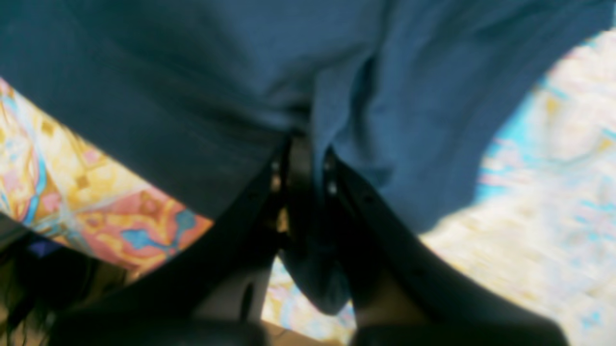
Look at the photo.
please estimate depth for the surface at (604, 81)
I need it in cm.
14.6 centimetres
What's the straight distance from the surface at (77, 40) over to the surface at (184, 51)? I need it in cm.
4.9 centimetres
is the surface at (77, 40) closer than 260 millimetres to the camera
yep
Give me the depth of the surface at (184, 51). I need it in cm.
12.1 centimetres
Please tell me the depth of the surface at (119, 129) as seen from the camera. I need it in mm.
129 millimetres
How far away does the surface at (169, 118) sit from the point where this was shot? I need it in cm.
13.0 centimetres
